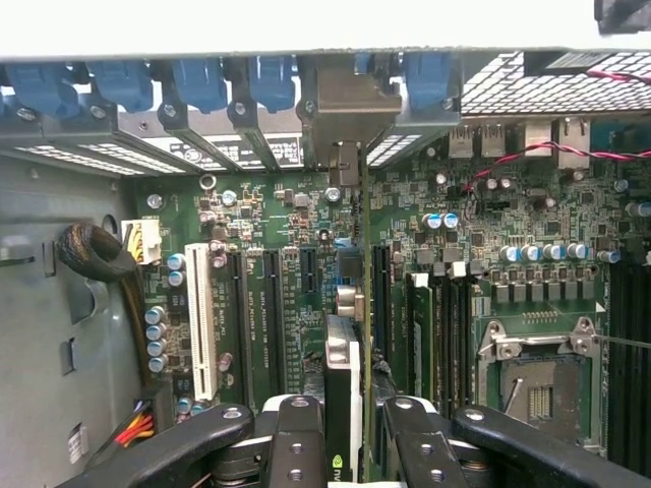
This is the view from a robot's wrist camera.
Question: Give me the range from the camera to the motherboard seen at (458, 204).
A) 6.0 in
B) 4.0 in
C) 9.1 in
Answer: C

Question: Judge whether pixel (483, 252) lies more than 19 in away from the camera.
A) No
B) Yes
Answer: A

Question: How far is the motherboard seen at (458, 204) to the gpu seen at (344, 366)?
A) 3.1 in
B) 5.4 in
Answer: B

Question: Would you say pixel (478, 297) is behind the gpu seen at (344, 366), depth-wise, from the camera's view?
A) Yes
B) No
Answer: A

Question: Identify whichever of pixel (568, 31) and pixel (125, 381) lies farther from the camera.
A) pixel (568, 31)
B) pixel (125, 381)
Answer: B

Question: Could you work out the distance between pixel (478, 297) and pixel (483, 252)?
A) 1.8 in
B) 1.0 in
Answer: B

